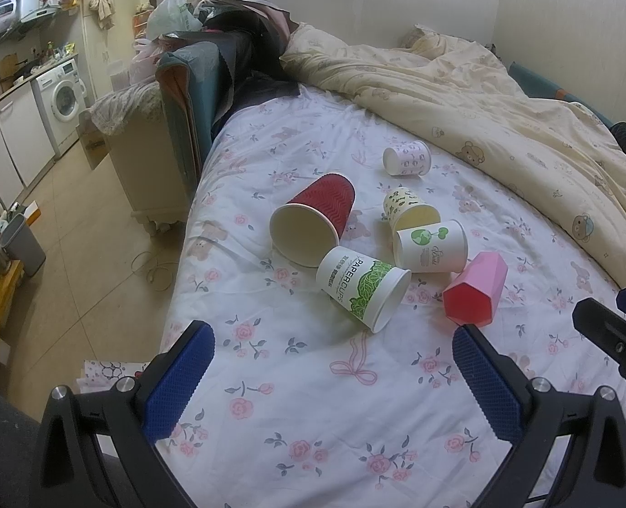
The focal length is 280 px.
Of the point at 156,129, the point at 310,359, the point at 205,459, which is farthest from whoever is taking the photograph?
the point at 156,129

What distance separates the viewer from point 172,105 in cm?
41.2

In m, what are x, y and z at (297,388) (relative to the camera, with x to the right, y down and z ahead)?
(-0.016, 0.123, 0.237)

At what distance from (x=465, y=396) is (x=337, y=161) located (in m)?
0.42

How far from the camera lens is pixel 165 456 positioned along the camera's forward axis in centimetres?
17.1

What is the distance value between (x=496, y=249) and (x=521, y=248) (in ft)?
0.19

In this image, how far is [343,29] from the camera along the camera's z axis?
1151 mm

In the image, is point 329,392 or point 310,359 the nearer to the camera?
point 329,392

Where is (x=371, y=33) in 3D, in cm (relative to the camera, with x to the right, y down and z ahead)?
(29.7, -120.9, 116.2)

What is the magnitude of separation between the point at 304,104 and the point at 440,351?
0.68 m

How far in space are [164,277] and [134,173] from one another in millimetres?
364

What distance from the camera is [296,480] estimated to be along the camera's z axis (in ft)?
0.57

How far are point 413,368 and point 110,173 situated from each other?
5.771 feet

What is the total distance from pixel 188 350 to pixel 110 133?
2.508 feet

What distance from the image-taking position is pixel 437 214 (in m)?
0.33

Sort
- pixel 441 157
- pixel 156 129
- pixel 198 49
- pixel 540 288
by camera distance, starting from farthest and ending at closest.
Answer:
pixel 156 129
pixel 441 157
pixel 198 49
pixel 540 288

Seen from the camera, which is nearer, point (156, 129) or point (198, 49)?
point (198, 49)

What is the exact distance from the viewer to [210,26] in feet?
2.47

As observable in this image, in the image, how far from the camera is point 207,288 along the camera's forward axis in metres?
0.29

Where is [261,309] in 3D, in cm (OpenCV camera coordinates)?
(-5.6, 5.9, 29.4)

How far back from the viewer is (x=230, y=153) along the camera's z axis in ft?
1.54

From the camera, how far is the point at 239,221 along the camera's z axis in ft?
1.19

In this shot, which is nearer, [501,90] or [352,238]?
[352,238]
